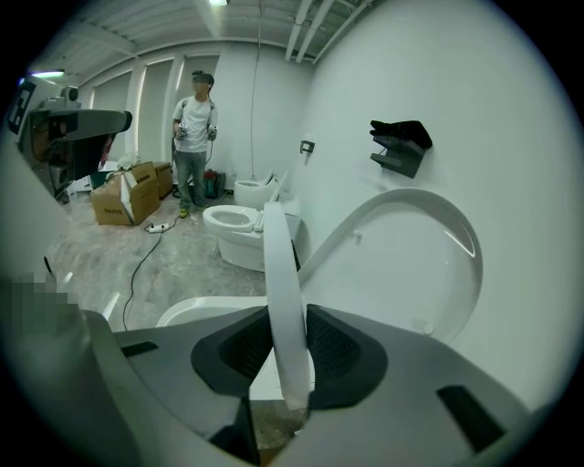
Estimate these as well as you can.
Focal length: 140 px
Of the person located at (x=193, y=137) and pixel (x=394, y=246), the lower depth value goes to pixel (x=394, y=246).
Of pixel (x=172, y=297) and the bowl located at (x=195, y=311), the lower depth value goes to the bowl located at (x=195, y=311).
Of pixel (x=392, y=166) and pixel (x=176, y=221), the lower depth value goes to pixel (x=392, y=166).
